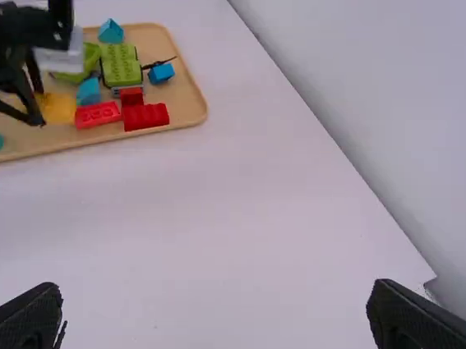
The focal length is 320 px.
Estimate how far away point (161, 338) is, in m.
0.317
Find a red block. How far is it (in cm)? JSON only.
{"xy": [91, 116], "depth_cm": 44.6}
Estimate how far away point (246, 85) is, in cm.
56.2
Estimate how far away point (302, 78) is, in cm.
59.2
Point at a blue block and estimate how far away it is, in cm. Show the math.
Location: (160, 74)
Endpoints: (149, 78), (173, 69)
Apparent size = √((173 − 149)² + (78 − 69)²) = 26 px
Actual size ≈ 4.1 cm
Depth = focal length × actual size / apparent size = 320 × 4.1 / 26 = 50.5 cm
